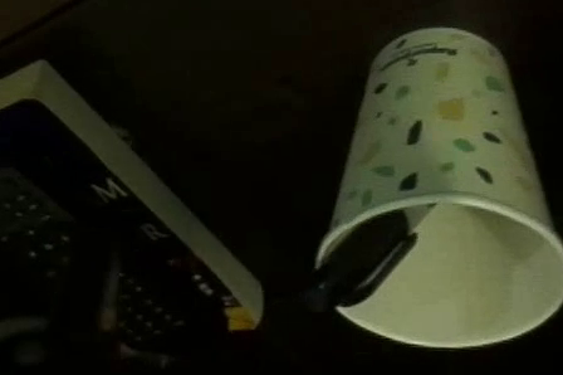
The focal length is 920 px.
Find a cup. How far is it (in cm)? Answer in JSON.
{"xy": [442, 159], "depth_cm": 32.6}
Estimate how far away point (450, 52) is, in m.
0.378
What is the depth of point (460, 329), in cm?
36.6
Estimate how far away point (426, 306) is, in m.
0.371
